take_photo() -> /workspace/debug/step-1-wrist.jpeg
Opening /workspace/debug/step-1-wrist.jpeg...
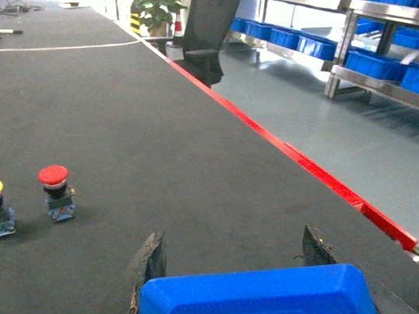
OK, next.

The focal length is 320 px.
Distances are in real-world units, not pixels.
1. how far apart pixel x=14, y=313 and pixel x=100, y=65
93.5 cm.
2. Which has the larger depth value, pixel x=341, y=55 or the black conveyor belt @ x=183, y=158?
Pixel x=341, y=55.
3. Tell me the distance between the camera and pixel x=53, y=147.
64.2 cm.
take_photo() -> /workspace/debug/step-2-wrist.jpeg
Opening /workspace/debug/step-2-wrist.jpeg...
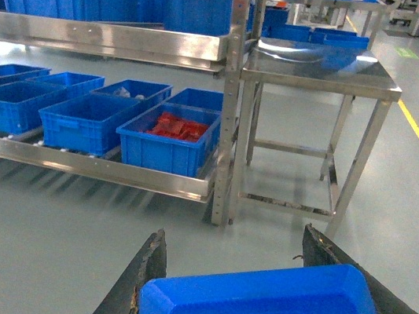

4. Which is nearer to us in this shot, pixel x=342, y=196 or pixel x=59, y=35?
Pixel x=59, y=35.
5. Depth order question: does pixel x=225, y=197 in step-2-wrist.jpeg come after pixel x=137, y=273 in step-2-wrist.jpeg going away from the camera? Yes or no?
Yes.
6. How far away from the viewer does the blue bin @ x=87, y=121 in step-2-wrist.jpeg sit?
135.9 cm.
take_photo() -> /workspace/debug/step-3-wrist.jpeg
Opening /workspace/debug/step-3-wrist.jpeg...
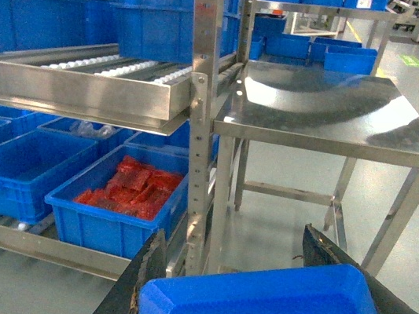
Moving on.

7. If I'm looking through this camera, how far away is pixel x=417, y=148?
74.3 cm.
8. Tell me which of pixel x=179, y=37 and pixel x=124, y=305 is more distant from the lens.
Pixel x=179, y=37.
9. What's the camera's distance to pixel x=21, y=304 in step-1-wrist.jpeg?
34.5 cm.
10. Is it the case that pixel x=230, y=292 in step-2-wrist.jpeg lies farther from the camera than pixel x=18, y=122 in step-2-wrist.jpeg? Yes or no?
No.
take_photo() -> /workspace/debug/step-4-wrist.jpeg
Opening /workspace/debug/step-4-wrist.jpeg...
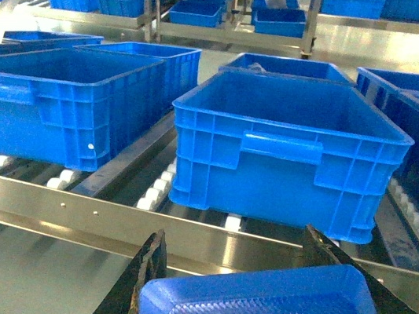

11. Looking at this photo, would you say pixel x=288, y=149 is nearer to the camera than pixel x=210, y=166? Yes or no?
Yes.
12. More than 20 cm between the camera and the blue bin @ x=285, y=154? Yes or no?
Yes.
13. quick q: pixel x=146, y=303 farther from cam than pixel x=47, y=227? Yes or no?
No.
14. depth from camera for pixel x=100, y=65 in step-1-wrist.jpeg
111.3 cm.
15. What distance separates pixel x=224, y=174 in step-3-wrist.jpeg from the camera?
89.0 cm.
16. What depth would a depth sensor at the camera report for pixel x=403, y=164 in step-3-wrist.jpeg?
73.3 cm.
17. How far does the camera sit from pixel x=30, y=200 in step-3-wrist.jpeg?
100.7 cm.
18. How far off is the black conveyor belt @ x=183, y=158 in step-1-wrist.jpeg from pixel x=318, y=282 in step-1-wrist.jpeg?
57.8 cm.
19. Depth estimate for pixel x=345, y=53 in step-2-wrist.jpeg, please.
153.1 cm.
